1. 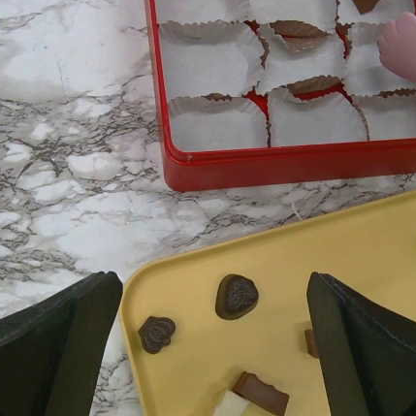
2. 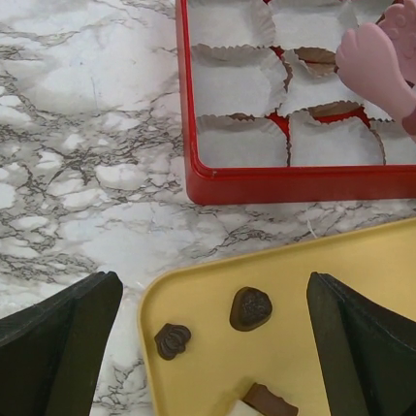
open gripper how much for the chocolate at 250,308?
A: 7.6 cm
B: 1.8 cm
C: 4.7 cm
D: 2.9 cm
D
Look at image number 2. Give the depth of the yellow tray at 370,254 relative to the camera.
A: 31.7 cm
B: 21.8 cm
A
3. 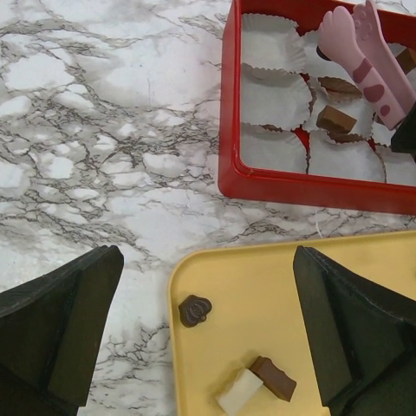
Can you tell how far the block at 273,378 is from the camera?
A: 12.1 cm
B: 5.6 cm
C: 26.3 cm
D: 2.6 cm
C
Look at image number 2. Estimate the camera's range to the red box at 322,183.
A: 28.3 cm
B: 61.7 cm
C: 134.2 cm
A
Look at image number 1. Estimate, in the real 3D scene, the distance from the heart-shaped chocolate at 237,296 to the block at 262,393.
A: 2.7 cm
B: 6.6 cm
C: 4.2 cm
B
